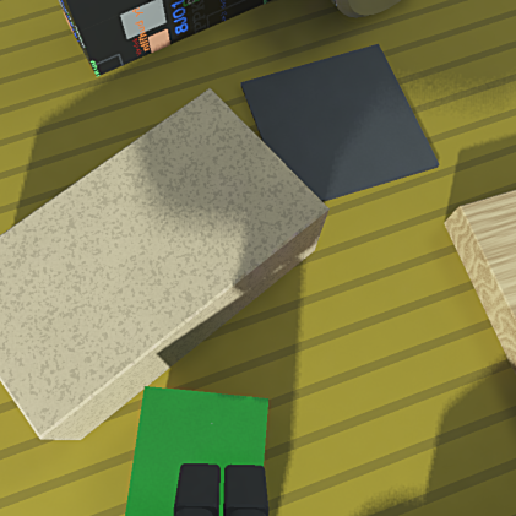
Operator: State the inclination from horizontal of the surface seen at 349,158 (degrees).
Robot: 0
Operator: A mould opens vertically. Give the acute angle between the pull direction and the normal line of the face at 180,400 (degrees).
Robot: 0
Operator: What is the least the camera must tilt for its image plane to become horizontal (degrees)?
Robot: 21
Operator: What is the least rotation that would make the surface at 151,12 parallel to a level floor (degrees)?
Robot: 90
